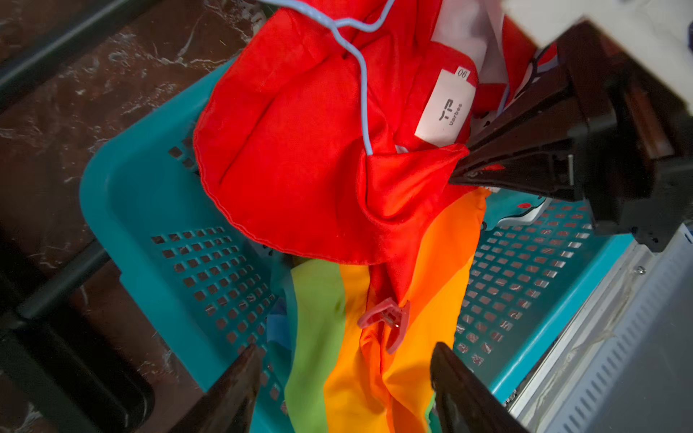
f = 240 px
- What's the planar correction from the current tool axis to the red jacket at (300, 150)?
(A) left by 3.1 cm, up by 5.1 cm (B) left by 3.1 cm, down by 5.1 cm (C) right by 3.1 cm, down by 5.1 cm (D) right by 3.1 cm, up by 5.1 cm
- (A)
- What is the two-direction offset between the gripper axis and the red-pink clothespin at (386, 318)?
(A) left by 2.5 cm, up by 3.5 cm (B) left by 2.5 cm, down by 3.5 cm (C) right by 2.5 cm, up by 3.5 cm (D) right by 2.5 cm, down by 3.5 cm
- (D)
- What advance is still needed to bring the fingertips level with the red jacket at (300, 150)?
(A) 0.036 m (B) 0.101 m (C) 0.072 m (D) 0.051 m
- (B)
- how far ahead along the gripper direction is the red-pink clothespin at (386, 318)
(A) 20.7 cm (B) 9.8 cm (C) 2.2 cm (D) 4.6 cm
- (D)
